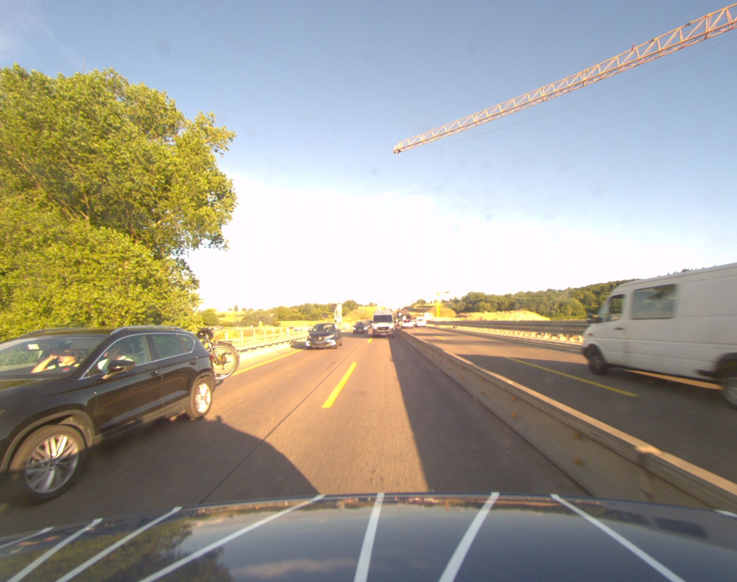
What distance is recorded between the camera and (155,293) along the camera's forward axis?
2385cm

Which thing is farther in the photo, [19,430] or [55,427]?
[55,427]

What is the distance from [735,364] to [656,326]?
5.16ft

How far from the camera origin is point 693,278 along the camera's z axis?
5730 millimetres

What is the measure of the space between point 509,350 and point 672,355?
9826mm

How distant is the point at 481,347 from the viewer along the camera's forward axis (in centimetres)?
1708

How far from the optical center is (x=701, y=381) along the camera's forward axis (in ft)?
17.4

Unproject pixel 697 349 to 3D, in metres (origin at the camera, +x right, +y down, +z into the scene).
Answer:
(5.53, 0.98, 5.40)

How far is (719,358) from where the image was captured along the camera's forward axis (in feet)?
16.4

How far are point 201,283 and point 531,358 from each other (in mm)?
31717

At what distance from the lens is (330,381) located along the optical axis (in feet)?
30.7

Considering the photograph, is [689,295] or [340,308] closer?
[689,295]

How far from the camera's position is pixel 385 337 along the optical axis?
30.1 metres

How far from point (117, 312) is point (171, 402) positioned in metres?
20.8

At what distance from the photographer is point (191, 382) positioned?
5.38 m

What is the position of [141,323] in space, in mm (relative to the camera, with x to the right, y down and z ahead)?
(-15396, 2301, 23527)

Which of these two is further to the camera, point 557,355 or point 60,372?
point 557,355

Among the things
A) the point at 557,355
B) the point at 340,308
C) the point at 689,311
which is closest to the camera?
the point at 689,311

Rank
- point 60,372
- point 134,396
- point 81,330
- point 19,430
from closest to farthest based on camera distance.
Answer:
1. point 19,430
2. point 134,396
3. point 60,372
4. point 81,330

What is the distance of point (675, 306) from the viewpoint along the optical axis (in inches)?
231

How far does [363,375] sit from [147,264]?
18.6 metres

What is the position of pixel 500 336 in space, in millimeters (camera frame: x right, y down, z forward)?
(10150, 3492, 25235)

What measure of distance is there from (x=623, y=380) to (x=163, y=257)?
1370 inches
